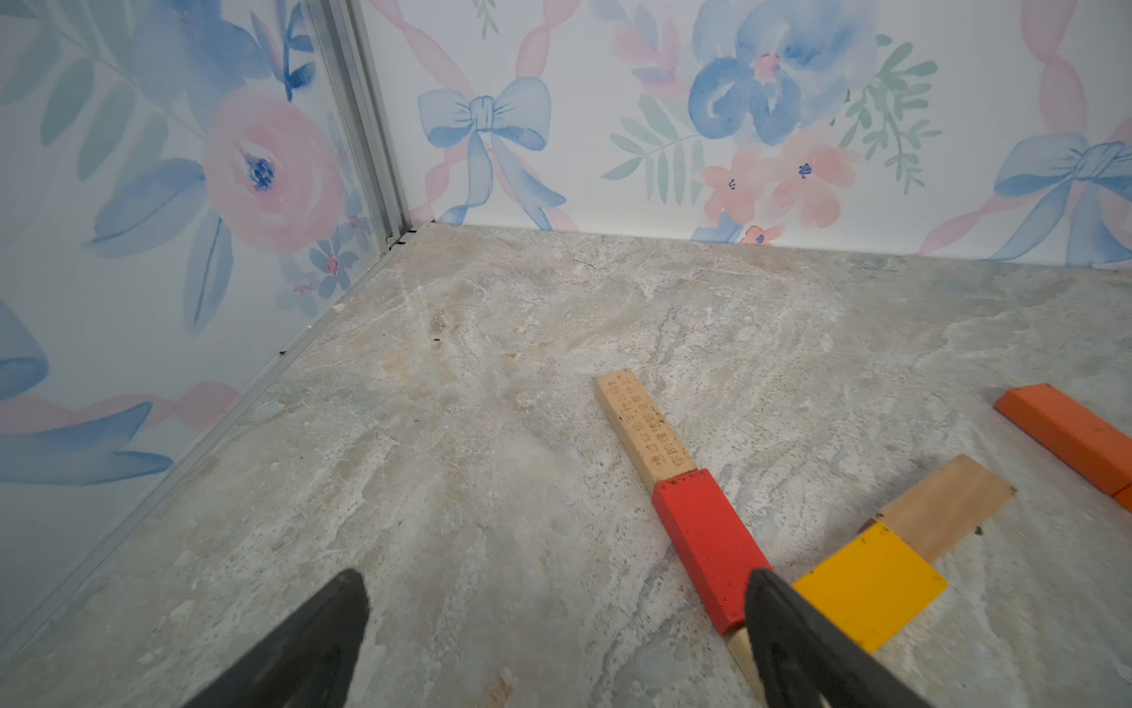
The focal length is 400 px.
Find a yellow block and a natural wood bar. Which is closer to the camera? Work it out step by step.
Yellow block: pixel (870, 582), depth ~ 15.9 cm
Natural wood bar: pixel (642, 429), depth ~ 21.7 cm
Compare the depths: 15.9 < 21.7
Closer to the camera: yellow block
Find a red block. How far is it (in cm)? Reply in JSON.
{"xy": [704, 539], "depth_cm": 17.3}
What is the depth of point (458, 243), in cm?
41.5
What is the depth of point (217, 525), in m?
0.20
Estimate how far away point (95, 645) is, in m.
0.16
